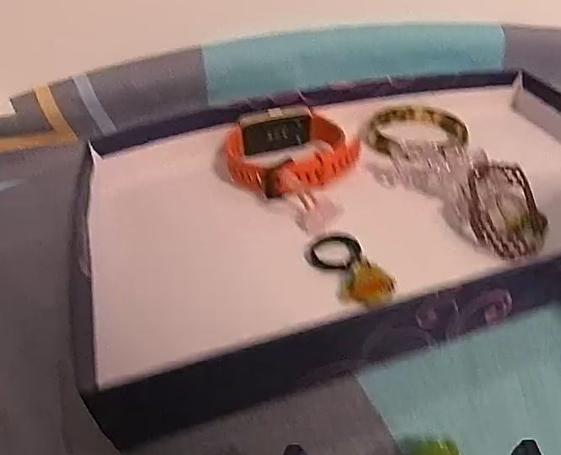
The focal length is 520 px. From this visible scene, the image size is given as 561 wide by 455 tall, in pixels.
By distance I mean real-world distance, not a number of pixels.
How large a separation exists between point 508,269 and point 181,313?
125mm

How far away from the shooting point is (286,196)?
0.263 m

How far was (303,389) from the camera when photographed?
16.7 centimetres

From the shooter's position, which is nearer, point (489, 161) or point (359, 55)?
point (489, 161)

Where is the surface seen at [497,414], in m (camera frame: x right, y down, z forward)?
(0.071, 0.061, 0.153)

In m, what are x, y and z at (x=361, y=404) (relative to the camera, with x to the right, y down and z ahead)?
(0.026, 0.058, 0.163)

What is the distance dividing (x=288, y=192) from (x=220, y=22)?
178 mm

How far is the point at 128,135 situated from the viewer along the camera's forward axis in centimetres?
29.0

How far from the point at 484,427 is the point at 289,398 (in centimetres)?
6.6

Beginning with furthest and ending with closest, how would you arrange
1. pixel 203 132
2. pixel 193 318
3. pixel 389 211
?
pixel 203 132
pixel 389 211
pixel 193 318

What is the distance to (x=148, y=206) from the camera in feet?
0.884

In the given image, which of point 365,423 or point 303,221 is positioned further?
point 303,221

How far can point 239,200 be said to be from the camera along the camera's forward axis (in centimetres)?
26.4

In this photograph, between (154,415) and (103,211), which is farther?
(103,211)

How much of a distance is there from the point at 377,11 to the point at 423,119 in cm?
12.2

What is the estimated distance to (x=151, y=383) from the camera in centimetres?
14.3

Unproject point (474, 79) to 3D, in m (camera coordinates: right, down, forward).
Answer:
(0.128, -0.108, 0.334)

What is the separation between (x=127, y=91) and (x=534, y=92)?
28.5cm

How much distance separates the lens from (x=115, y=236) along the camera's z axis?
0.821 ft

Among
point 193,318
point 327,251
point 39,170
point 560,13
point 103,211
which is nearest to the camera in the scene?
point 193,318

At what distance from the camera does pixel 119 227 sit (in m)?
0.257

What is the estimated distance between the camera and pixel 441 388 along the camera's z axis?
0.165 metres

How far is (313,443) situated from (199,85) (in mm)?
280
